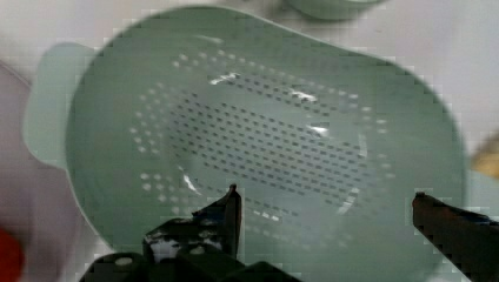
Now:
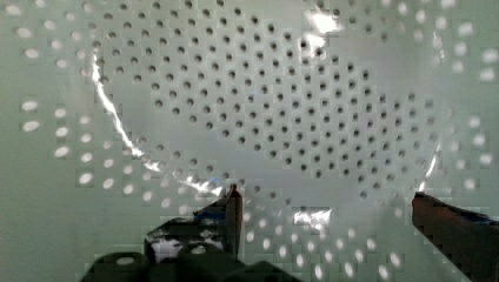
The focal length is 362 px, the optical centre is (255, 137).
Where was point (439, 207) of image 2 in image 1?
on the gripper
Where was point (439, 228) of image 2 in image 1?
on the gripper
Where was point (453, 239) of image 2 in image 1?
on the gripper
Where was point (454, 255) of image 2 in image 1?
on the gripper
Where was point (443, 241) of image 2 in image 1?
on the gripper
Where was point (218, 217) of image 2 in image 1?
on the gripper
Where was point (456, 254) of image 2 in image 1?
on the gripper
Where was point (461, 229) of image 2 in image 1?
on the gripper
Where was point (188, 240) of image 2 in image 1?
on the gripper
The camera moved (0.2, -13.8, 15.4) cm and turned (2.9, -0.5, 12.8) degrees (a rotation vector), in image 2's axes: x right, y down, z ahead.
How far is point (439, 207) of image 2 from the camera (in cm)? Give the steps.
Same point in image 1: it moves with the camera, so can't triangulate
Estimated depth ~ 15.0 cm
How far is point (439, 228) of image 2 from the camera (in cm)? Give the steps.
Same point in image 1: it moves with the camera, so can't triangulate
Estimated depth ~ 14.9 cm
